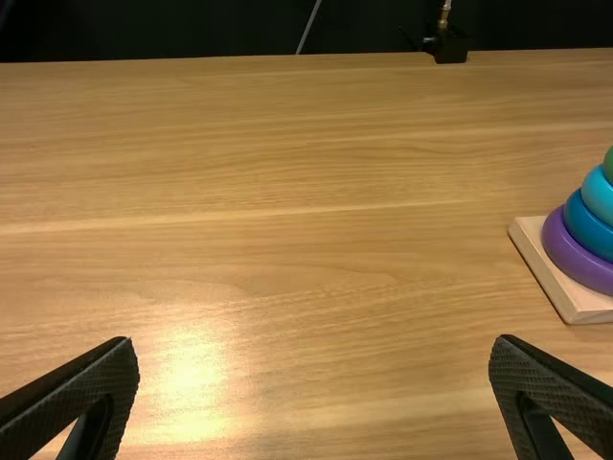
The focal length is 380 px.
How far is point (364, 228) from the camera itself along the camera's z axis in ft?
0.980

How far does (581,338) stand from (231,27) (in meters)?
0.570

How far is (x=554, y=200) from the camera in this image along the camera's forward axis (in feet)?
1.070

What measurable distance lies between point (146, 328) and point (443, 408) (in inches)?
7.11

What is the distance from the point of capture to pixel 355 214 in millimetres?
311

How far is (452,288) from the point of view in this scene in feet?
0.844

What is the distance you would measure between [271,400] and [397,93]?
0.401 metres

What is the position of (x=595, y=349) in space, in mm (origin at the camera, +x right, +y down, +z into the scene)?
(174, 74, 226)

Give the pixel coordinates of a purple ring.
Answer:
(574,257)

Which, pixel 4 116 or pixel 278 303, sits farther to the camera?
pixel 4 116

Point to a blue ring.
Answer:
(583, 225)

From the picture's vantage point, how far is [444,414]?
0.649 ft

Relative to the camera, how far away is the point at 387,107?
44.4 cm

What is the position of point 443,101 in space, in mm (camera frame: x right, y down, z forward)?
(166, -157, 460)

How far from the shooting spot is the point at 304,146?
0.383m

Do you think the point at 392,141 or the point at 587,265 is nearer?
the point at 587,265

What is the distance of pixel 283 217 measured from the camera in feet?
1.007

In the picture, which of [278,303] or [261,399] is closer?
[261,399]

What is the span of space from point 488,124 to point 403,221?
0.204 metres
